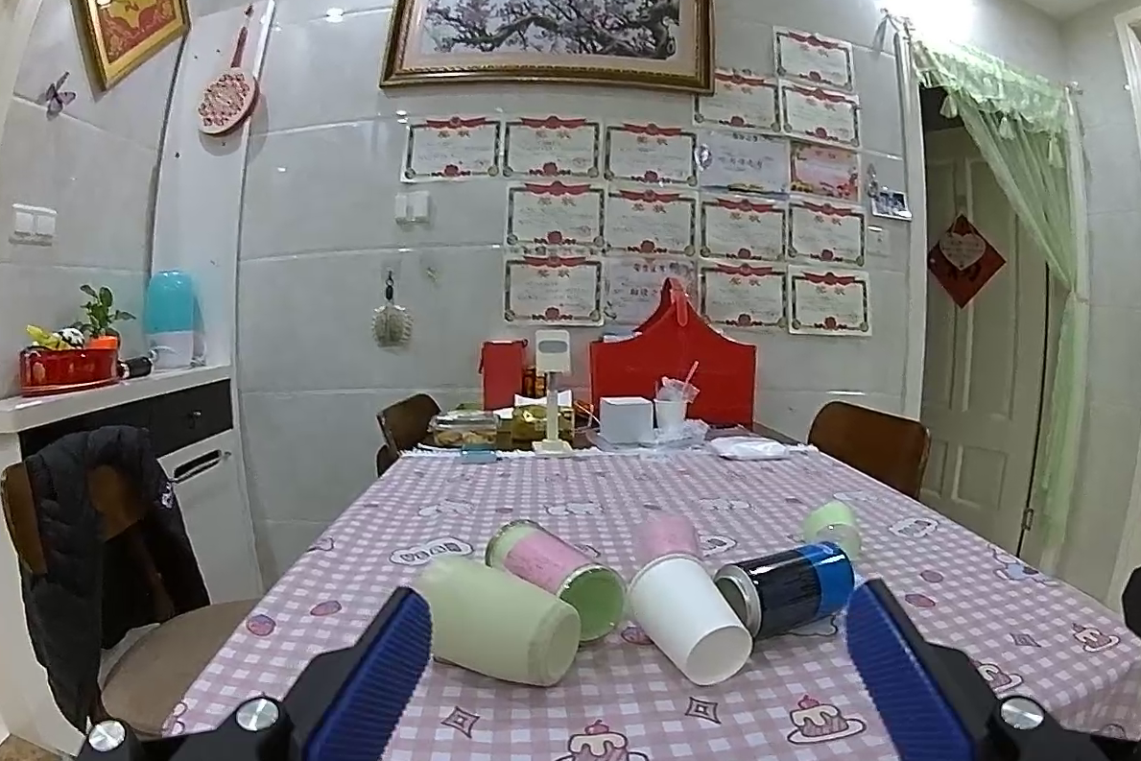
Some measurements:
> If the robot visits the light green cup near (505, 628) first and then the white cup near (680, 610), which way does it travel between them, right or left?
right
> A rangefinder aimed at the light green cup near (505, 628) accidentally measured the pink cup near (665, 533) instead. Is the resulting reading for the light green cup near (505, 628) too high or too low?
too high
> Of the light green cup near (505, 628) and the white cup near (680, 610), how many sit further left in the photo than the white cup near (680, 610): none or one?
one
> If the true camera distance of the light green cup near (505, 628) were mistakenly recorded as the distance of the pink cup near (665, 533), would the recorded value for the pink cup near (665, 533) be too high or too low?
too low
